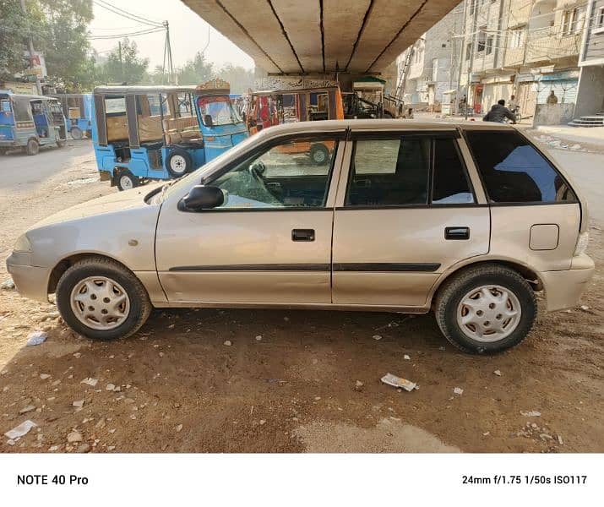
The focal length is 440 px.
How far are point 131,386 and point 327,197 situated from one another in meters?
1.85

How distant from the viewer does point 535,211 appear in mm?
3014

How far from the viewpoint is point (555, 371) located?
10.1 ft

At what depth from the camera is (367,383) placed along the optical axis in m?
2.98

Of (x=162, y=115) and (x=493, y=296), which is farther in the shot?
(x=162, y=115)

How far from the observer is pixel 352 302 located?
3258mm

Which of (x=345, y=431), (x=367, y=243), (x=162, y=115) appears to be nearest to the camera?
(x=345, y=431)

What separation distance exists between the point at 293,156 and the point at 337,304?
1196 millimetres

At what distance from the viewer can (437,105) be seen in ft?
154

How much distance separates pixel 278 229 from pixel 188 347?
1.19m

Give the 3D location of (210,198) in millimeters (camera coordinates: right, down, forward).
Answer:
(-637, -386, 3068)

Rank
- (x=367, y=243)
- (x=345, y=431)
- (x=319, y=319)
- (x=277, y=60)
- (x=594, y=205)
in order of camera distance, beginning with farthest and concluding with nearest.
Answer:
(x=277, y=60), (x=594, y=205), (x=319, y=319), (x=367, y=243), (x=345, y=431)

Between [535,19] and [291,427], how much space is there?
112 ft

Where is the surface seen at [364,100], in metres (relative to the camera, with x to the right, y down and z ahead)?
(2.25, -5.49, 15.84)

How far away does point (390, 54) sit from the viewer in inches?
449

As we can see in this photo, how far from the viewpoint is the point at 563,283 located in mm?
3104

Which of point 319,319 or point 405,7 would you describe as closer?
point 319,319

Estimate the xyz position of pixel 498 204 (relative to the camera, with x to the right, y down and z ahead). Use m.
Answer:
(1.36, -0.33, 3.03)

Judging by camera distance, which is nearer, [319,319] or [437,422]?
[437,422]

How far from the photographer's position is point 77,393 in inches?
113

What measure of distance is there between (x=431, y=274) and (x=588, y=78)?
2724cm

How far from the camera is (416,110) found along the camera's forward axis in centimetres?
4809

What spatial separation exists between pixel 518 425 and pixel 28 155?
2134cm
